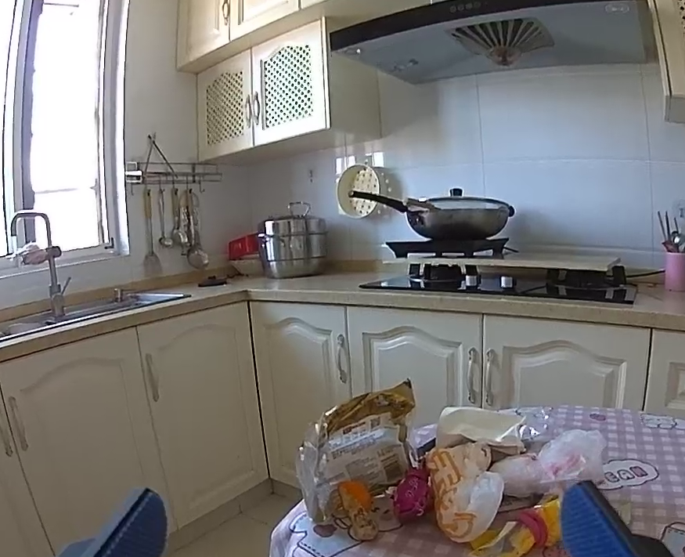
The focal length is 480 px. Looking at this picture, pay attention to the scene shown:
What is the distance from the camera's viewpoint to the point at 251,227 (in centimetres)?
232.6

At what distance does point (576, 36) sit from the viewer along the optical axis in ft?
3.835

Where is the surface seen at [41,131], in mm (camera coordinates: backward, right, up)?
(-1629, -1216, 646)

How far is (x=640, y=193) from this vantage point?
4.339 ft

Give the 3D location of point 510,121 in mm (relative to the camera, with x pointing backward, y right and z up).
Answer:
(-1570, 575, 567)

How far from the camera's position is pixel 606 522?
85 millimetres

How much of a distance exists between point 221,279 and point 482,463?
5.713ft

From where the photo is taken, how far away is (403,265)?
73.79 inches

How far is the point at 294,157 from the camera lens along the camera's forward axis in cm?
215.6

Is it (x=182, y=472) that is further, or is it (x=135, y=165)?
(x=135, y=165)

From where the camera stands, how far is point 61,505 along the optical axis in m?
1.023

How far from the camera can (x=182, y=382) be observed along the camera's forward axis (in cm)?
138.0

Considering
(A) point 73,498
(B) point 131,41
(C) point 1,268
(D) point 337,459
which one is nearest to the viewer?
(D) point 337,459

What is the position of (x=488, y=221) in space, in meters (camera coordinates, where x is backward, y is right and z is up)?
(-1.373, 0.426, 0.176)

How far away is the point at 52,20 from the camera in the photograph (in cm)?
159.7

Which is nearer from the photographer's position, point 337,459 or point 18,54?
point 337,459

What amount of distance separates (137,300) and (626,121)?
1.763 metres

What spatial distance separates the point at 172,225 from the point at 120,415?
100.7 cm

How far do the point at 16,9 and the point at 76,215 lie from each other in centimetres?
98.2

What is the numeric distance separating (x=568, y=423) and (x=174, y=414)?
3.773 feet

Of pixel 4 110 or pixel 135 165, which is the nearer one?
pixel 4 110

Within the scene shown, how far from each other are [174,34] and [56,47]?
54.7 centimetres

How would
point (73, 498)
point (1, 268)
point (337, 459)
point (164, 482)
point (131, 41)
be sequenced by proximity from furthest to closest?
point (131, 41) > point (1, 268) > point (164, 482) > point (73, 498) > point (337, 459)
